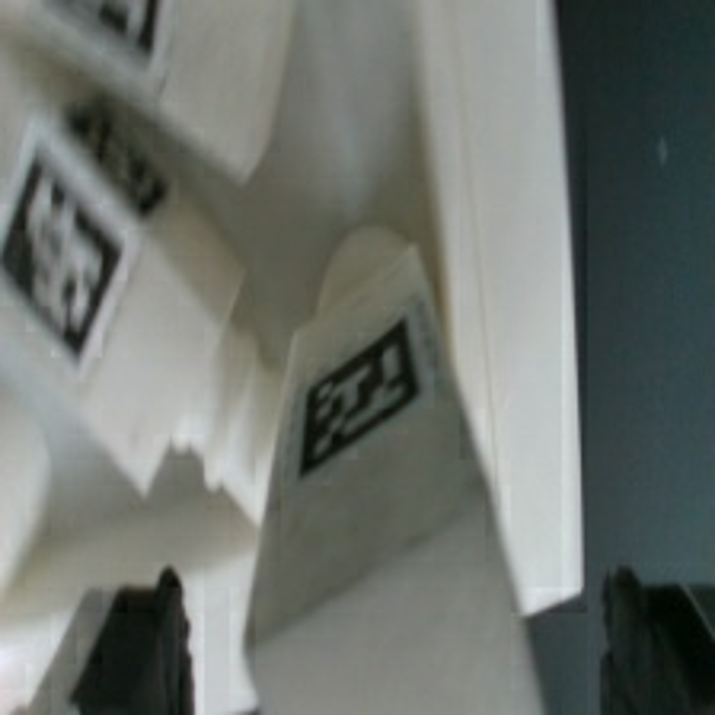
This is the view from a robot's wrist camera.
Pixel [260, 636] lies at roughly 60 millimeters from the camera.
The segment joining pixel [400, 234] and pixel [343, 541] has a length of 80 millimeters.
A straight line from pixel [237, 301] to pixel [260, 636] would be 86 millimeters long.
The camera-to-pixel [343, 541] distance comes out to 64 millimeters.
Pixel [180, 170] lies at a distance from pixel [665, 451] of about 149 millimeters.
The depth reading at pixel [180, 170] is 132 millimeters.
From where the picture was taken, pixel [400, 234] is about 137 millimeters away.
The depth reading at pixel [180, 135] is 131 millimeters.
